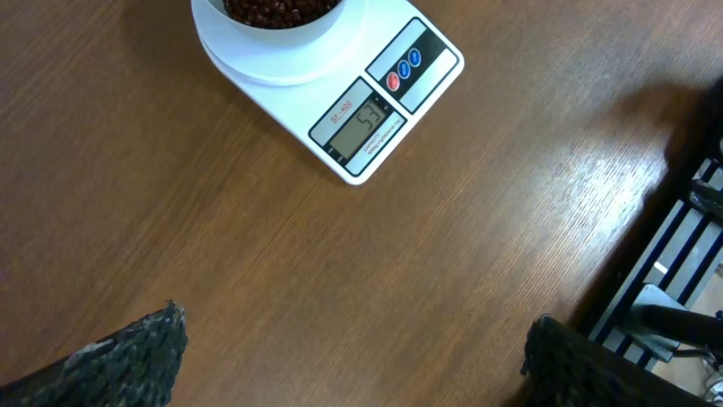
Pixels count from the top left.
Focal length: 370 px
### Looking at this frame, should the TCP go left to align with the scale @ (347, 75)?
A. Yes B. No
A

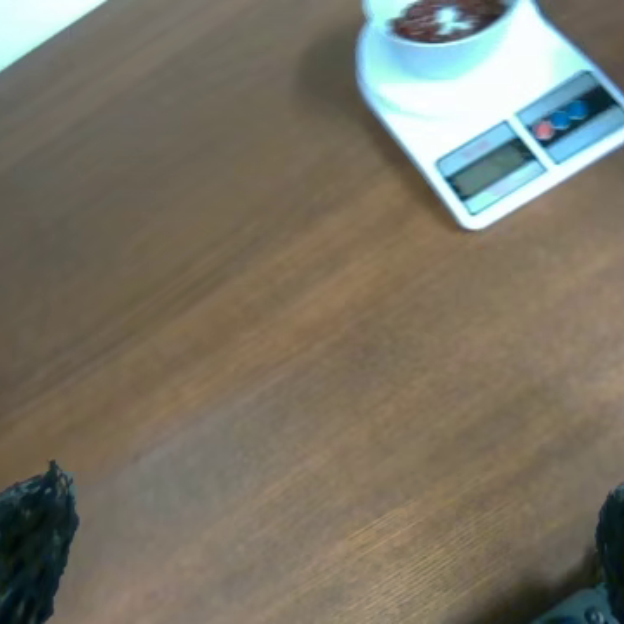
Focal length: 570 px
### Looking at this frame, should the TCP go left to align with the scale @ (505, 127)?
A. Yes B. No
B

